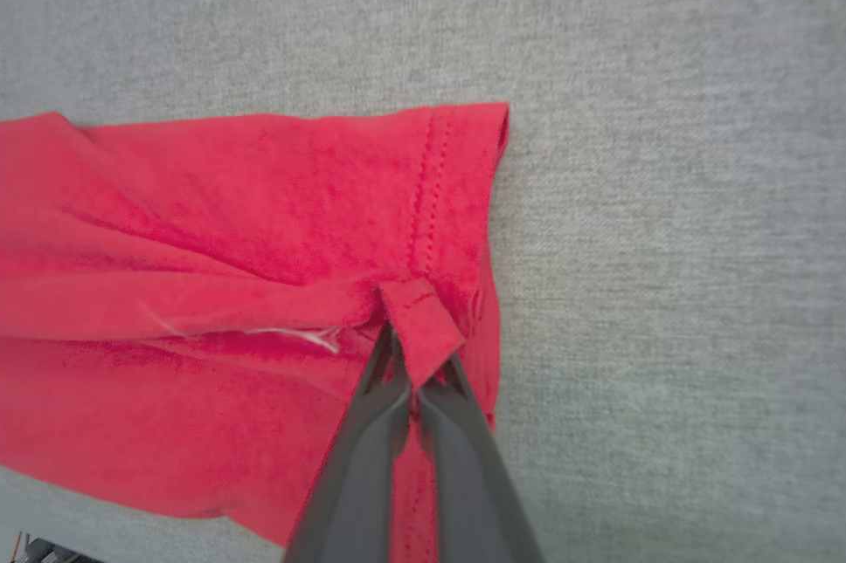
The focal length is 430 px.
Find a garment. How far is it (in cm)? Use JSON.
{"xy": [123, 284], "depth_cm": 12.9}
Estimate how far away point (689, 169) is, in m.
0.10
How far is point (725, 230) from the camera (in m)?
0.10
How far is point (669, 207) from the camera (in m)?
0.10
